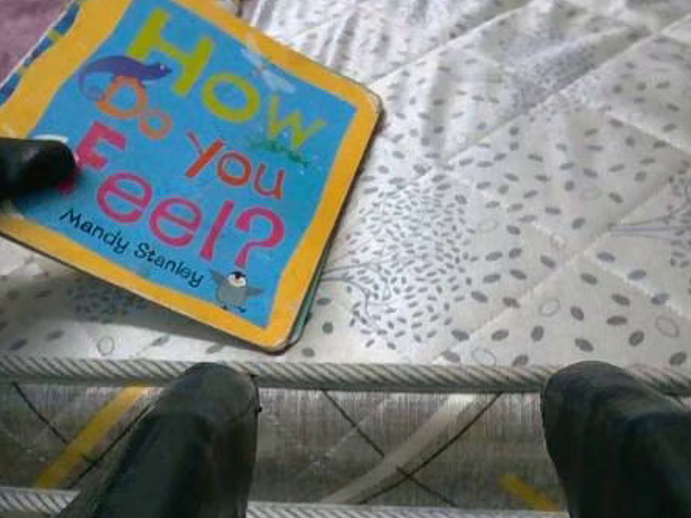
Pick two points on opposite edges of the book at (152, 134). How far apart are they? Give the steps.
True span ≈ 16.5 cm
Edges: (13, 73), (337, 215)
Span in the image = √((337 - 13)² + (215 - 73)²) = 354 px
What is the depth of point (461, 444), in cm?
26.9
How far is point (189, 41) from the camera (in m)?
0.336
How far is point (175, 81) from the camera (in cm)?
32.7
